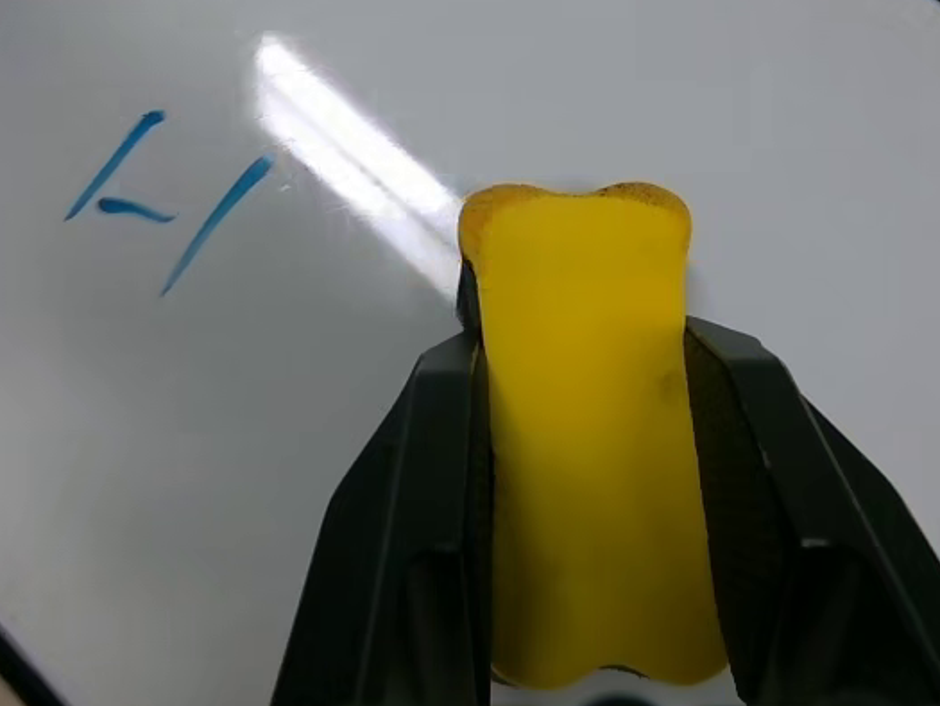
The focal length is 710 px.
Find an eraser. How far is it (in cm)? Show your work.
Position in the image: (582, 430)
Opposite edges: (575, 193), (609, 665)
Size in the image = √((609 − 575)² + (665 − 193)²) = 473 px
Physical size ≈ 6.0 cm
Distance = focal length × physical size / size in the image = 710 × 6.0 / 473 = 9.0 cm
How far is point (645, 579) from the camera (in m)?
0.084
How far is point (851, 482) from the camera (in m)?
0.066
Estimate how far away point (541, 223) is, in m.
0.099
